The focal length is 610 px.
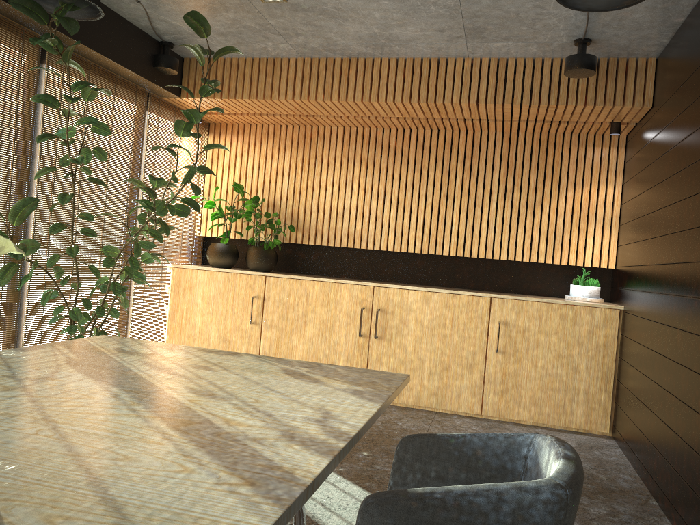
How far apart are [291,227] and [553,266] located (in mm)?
3036

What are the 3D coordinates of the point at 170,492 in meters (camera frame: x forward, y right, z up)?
(1.36, -0.40, -0.52)

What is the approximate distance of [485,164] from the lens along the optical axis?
6.99 m

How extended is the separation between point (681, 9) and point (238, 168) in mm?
4966

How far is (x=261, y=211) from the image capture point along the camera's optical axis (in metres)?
7.46

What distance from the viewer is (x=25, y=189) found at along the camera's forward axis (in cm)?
483

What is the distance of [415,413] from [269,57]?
392 centimetres

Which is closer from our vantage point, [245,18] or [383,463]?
[383,463]

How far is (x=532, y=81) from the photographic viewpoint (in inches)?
230

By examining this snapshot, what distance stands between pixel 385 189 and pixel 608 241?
251 cm

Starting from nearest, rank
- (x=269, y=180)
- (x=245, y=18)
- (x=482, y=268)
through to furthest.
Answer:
1. (x=245, y=18)
2. (x=482, y=268)
3. (x=269, y=180)

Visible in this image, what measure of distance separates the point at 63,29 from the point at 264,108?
2269mm

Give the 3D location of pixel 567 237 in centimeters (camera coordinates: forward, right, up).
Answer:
(656, 236, 27)

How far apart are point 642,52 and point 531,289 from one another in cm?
270

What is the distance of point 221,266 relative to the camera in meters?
7.10

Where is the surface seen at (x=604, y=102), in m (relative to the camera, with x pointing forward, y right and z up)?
(5.52, 2.32, 1.46)

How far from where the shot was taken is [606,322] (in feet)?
19.3

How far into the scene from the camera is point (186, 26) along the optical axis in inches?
218

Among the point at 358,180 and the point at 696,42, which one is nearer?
the point at 696,42

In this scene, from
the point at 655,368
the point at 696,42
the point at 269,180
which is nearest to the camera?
the point at 696,42

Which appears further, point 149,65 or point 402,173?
point 402,173

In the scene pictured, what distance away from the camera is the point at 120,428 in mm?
1796

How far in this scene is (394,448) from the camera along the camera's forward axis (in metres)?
4.92
